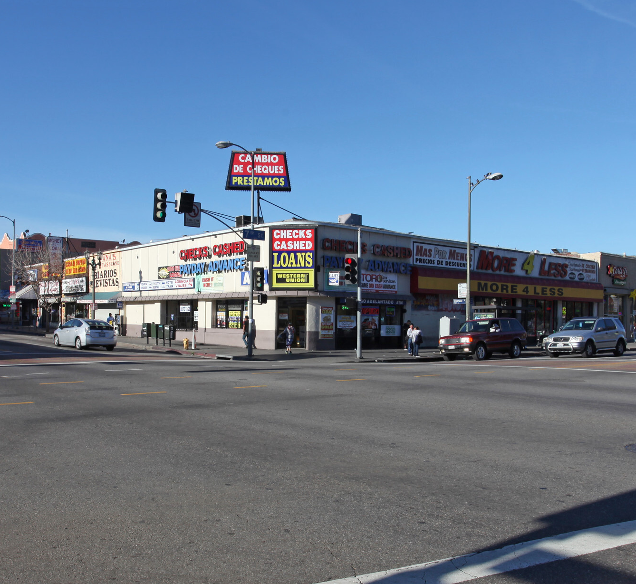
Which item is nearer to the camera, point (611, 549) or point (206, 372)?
point (611, 549)

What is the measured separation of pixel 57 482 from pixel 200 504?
1806 millimetres

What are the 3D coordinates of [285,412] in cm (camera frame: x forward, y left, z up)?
(1143, 58, -214)

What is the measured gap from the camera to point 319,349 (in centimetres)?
3620

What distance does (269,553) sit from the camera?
15.2ft

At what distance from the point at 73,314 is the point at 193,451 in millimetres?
56947

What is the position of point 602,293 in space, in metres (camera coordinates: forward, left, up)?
(55.18, -23.72, -0.18)

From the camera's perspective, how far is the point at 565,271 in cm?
5280

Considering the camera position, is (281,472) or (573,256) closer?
(281,472)

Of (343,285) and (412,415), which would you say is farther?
(343,285)

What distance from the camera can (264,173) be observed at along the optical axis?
4196 centimetres

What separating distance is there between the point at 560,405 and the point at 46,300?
5843 cm

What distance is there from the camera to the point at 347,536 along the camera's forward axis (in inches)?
197

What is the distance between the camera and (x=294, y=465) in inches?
289

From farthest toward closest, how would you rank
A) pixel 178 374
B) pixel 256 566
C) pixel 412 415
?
pixel 178 374
pixel 412 415
pixel 256 566

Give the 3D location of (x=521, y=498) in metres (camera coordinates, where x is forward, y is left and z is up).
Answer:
(6.11, -1.91, -1.95)

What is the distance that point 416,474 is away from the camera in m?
7.00

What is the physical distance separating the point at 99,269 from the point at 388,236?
1125 inches

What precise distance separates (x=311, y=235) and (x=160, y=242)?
15955mm

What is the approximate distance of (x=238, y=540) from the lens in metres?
4.90

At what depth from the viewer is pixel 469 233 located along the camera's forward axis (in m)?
34.5

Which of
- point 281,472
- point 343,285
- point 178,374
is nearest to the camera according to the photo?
point 281,472

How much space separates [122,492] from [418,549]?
304cm
